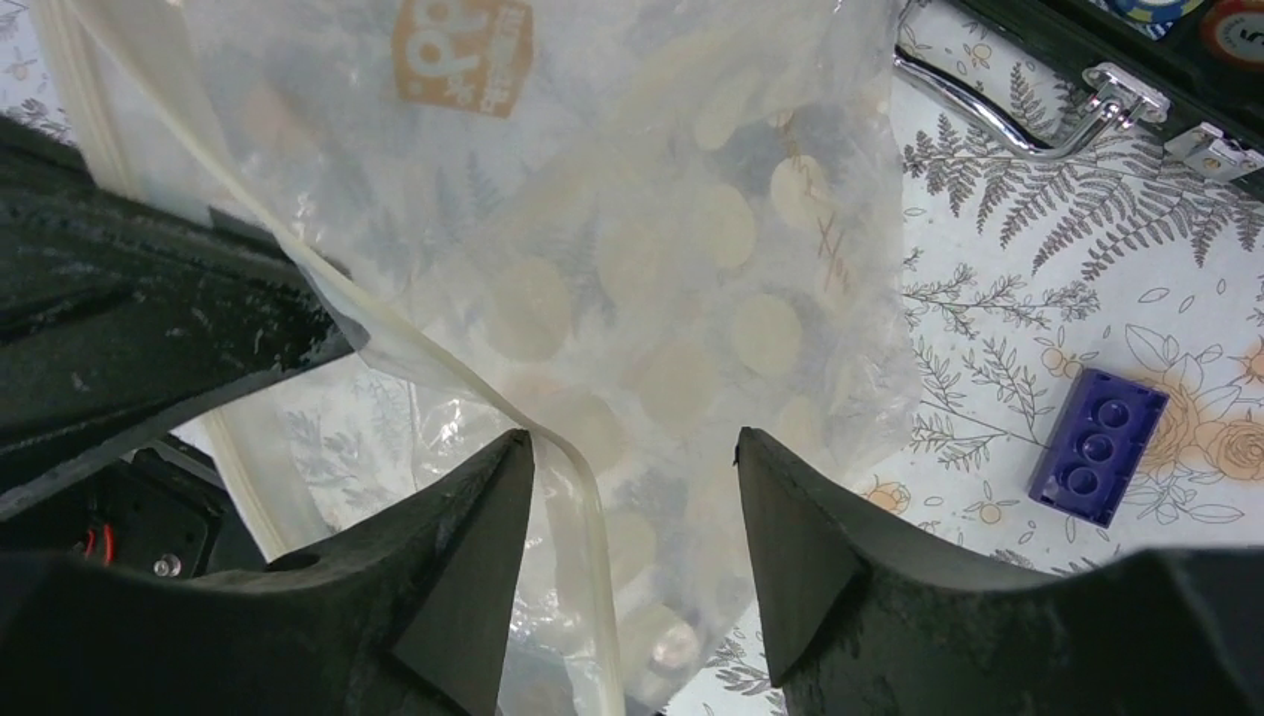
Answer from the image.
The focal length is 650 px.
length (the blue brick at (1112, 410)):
63 millimeters
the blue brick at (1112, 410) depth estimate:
281 millimeters
